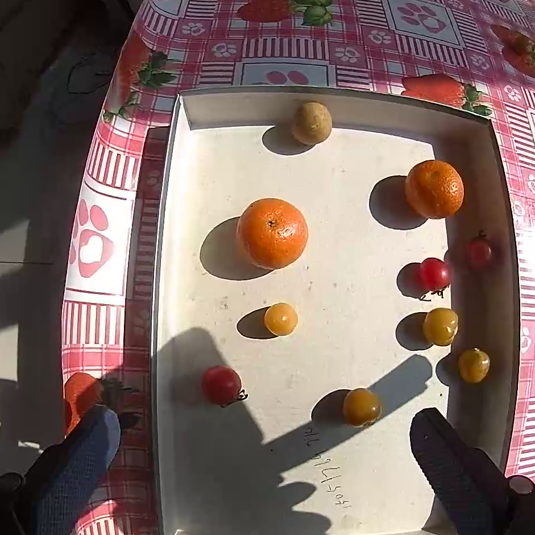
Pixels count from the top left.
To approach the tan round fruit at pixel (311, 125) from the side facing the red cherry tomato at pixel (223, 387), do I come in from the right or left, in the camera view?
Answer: left
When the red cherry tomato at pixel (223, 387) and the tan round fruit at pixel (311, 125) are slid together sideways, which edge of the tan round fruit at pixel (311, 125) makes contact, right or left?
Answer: left
